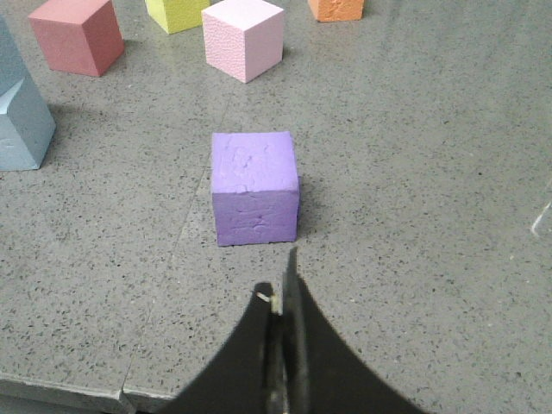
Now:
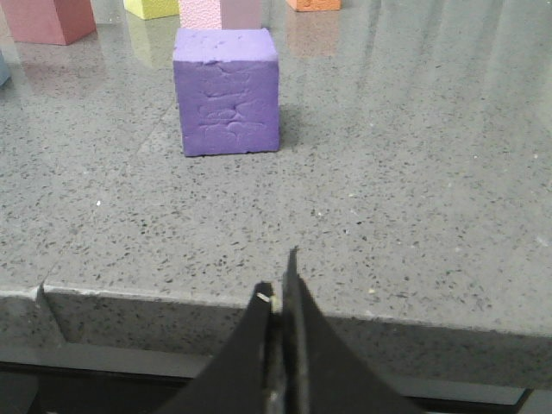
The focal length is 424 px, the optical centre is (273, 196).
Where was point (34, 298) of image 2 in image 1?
[118, 399]
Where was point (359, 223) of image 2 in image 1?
[356, 333]
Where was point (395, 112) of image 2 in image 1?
[399, 190]
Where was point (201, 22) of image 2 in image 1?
[225, 58]
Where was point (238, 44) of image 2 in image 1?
[265, 160]
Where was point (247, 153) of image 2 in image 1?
[270, 243]
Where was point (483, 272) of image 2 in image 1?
[445, 391]
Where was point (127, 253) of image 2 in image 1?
[180, 358]
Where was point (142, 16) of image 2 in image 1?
[167, 30]
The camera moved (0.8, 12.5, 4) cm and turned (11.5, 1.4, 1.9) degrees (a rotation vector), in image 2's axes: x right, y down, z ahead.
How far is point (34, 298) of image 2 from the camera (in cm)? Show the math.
Match in image 1: (118, 399)
Lens distortion: small
Without the rotation = (118, 399) rotated by (-11.5, -1.4, -1.9) degrees = (94, 526)
Shift in y = 526 - 298 = 228 px
Pixels from centre = 526 - 196 = 330 px
Depth = (focal length × move down - pixels from centre × move ahead) / shift = (424 × 12.5 - 330 × 4) / 228 = (5300 - 1320) / 228 = 3980 / 228 = 17.5 cm
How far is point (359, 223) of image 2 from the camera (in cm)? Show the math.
Match in image 1: (356, 333)
Lens distortion: small
Without the rotation = (356, 333) rotated by (-11.5, -1.4, -1.9) degrees = (359, 431)
Shift in y = 431 - 223 = 208 px
Pixels from centre = 431 - 196 = 235 px
Depth = (focal length × move down - pixels from centre × move ahead) / shift = (424 × 12.5 - 235 × 4) / 208 = (5300 - 940) / 208 = 4360 / 208 = 21.0 cm
